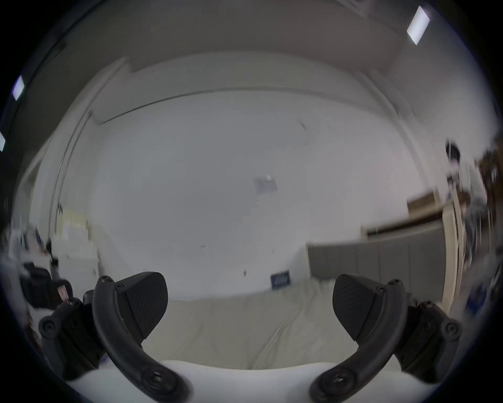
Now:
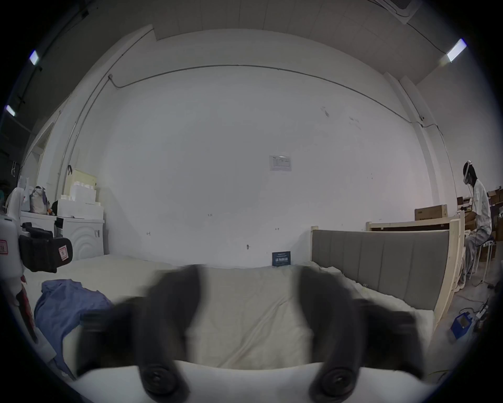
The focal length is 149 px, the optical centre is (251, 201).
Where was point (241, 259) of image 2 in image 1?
[240, 285]
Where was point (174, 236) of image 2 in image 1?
[170, 270]
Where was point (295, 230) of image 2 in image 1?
[290, 248]
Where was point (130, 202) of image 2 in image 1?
[122, 240]
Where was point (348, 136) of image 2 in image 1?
[328, 145]
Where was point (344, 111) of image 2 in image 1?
[321, 121]
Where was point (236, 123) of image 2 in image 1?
[217, 150]
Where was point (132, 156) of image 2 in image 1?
[119, 193]
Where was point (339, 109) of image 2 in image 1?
[316, 120]
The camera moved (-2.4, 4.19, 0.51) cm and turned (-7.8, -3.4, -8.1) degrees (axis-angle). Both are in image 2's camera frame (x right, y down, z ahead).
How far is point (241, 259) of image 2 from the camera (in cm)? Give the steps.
In image 1: (240, 285)
Lens distortion: too large to triangulate
Depth by eye ≈ 125.4 cm
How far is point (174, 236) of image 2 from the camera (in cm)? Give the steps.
In image 1: (170, 270)
Lens distortion: too large to triangulate
Depth by eye ≈ 122.6 cm
